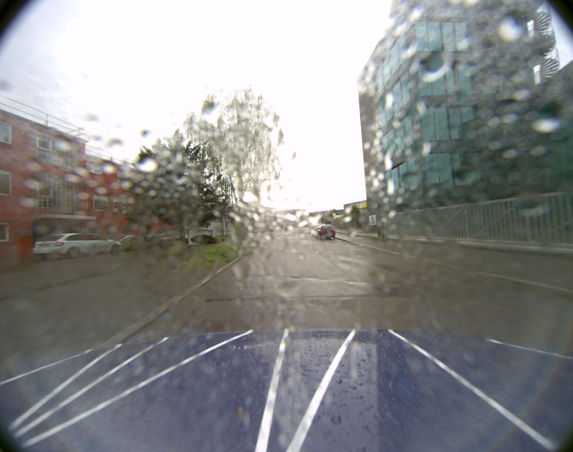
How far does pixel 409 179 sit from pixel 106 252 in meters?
25.2

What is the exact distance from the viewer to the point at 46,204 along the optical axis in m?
14.5

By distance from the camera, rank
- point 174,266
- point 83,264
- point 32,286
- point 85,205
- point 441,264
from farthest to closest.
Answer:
point 85,205 → point 83,264 → point 174,266 → point 441,264 → point 32,286

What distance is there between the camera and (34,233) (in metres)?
13.8

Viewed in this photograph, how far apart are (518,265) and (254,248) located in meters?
13.0

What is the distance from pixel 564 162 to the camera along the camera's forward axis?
1583 cm

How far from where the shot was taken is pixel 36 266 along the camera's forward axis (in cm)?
983

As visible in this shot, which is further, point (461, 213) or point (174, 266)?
point (461, 213)

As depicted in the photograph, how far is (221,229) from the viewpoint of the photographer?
1625 inches

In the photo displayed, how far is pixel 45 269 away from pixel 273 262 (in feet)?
32.4

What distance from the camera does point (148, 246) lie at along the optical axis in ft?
53.0

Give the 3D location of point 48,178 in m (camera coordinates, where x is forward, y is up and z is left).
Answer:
(14.63, 3.62, 17.40)

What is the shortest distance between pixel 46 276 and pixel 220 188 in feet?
36.4

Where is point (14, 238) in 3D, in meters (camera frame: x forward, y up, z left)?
(12.83, -0.64, 17.45)

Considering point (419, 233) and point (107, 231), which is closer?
point (419, 233)

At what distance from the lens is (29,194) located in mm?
13570

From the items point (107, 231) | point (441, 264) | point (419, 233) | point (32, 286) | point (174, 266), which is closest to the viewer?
point (32, 286)

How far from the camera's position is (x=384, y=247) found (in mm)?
12844

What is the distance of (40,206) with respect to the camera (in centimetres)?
1417

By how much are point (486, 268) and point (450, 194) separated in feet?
45.4

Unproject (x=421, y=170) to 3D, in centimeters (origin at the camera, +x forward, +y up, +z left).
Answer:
(1735, 500, -1154)

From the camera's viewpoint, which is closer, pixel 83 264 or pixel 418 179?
pixel 83 264

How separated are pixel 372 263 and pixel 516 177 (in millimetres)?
19708
